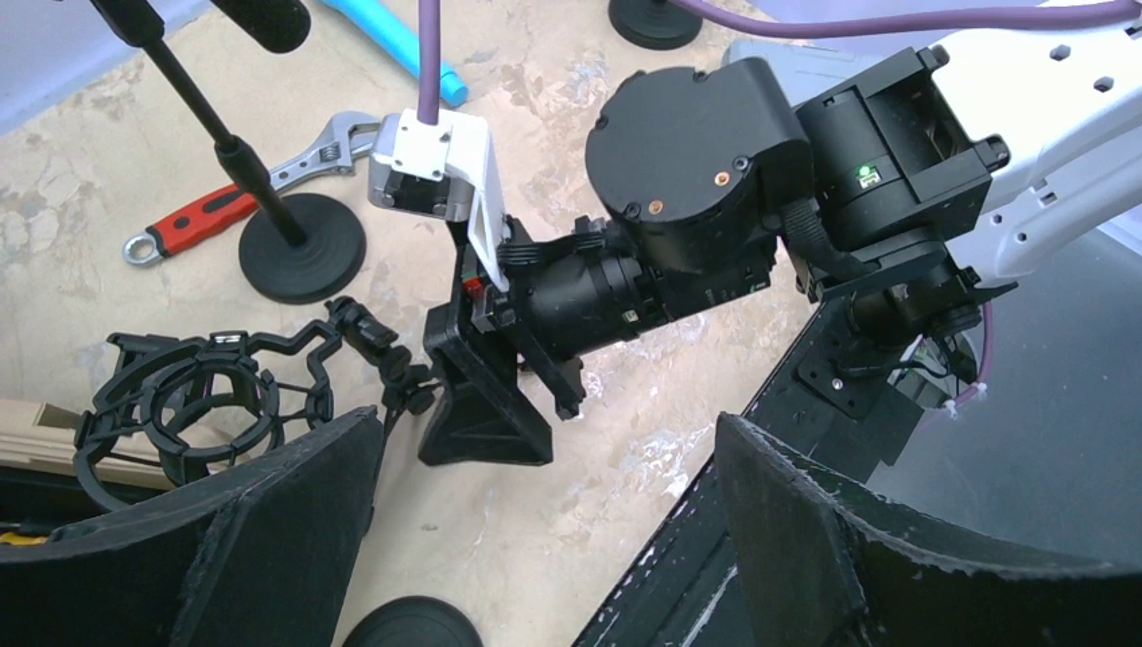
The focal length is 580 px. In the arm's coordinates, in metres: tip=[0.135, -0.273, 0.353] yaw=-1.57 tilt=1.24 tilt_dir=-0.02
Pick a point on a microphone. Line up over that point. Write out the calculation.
Microphone: at (287, 33)
Going straight down, the gripper lands at: (542, 526)
Gap right in the picture ≈ -0.169 m
Gap up in the picture ≈ 0.278 m
Picture right, in the arm's axes = (cos(yaw), sin(yaw)) = (cos(-1.57), sin(-1.57)) = (0.001, -1.000)
Picture up, in the arm's axes = (-sin(yaw), cos(yaw)) = (1.000, 0.001)
Move = gap right × picture right + gap up × picture up = -0.169 × (0.001, -1.000) + 0.278 × (1.000, 0.001) = (0.278, 0.169) m
New position = tip + move = (0.135, -0.273) + (0.278, 0.169) = (0.413, -0.104) m
Distance to move = √(0.278² + 0.169²) = 0.325 m
Already lined up (within 0.02 m)? 0.325 ≥ 0.02, so no
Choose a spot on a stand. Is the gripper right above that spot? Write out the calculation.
Stand: at (303, 241)
Going straight down, the gripper lands at: (542, 526)
Gap right in the picture ≈ -0.220 m
Gap up in the picture ≈ 0.237 m
Picture right, in the arm's axes = (cos(yaw), sin(yaw)) = (cos(-1.57), sin(-1.57)) = (0.001, -1.000)
Picture up, in the arm's axes = (-sin(yaw), cos(yaw)) = (1.000, 0.001)
Move = gap right × picture right + gap up × picture up = -0.220 × (0.001, -1.000) + 0.237 × (1.000, 0.001) = (0.237, 0.220) m
New position = tip + move = (0.135, -0.273) + (0.237, 0.220) = (0.372, -0.053) m
Distance to move = √(0.237² + 0.220²) = 0.323 m
Lined up (within 0.02 m)? 0.323 ≥ 0.02, so no
